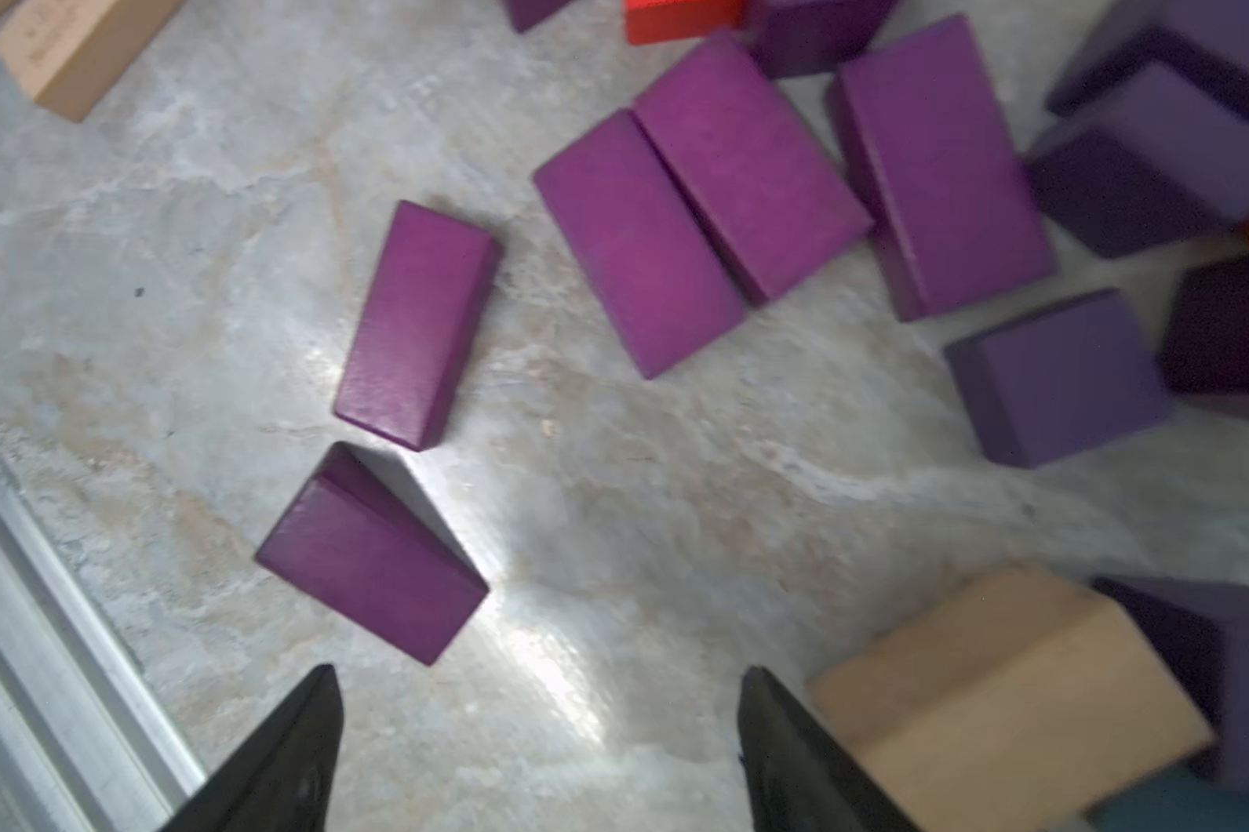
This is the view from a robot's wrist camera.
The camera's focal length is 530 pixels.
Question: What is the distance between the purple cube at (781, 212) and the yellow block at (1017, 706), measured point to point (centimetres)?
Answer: 11.8 cm

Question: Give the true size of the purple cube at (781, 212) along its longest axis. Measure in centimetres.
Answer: 6.1 cm

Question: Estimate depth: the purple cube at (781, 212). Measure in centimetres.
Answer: 13.5 cm

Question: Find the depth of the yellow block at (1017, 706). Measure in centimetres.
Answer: 11.7 cm

